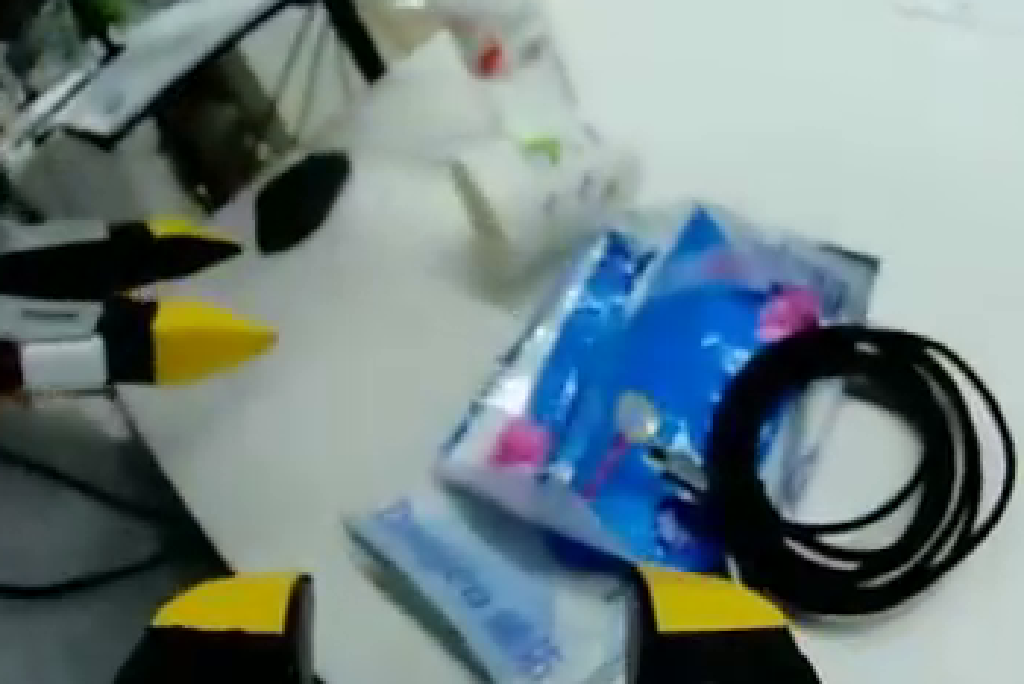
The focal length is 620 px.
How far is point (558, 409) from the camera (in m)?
0.228
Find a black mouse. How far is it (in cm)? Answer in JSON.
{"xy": [291, 204], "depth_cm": 44.0}
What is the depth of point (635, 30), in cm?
47.8
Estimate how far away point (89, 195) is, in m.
1.489
